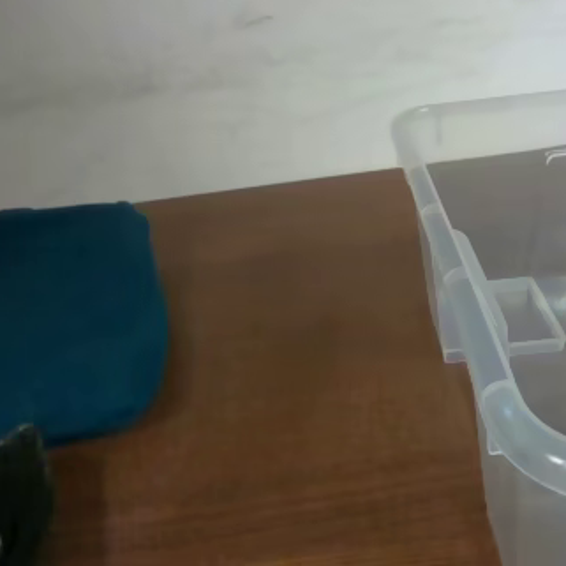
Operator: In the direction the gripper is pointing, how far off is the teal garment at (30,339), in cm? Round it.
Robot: Something like 23 cm.
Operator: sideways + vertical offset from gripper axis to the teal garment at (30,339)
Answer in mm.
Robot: It's 190 mm left and 137 mm down.
